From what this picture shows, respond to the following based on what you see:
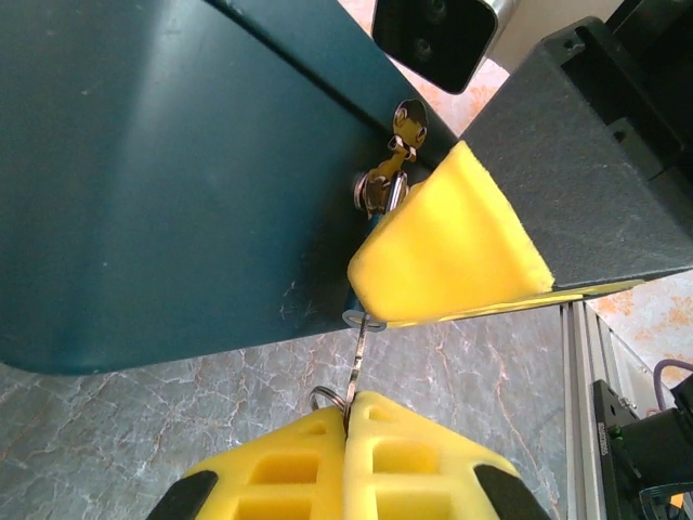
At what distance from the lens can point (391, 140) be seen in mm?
111

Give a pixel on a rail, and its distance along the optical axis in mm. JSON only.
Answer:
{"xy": [579, 358], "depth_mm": 505}

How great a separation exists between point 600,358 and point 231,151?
0.62 m

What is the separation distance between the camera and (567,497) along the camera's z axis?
31.2cm

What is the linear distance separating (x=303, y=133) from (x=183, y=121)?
29 millimetres

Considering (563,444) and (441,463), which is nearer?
(441,463)

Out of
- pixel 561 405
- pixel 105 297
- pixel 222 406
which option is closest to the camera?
pixel 105 297

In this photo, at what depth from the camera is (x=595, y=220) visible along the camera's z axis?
85 millimetres

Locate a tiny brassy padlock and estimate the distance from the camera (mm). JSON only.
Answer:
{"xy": [387, 173], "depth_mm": 110}

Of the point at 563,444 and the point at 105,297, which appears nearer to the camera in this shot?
the point at 105,297

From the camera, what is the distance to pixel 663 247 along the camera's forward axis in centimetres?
8.4

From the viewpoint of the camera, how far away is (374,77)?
0.09 meters

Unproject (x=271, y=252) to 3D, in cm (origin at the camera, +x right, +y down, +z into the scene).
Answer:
(-1.5, -0.2, 8.8)

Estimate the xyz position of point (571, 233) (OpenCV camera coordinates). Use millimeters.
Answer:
(46, -6, 85)

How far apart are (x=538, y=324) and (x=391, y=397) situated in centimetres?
29.9

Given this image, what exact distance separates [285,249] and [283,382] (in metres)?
0.14

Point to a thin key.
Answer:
[358, 352]

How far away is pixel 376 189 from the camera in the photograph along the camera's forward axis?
0.11 meters

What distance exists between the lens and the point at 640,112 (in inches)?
3.90

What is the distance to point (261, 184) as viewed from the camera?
0.08m
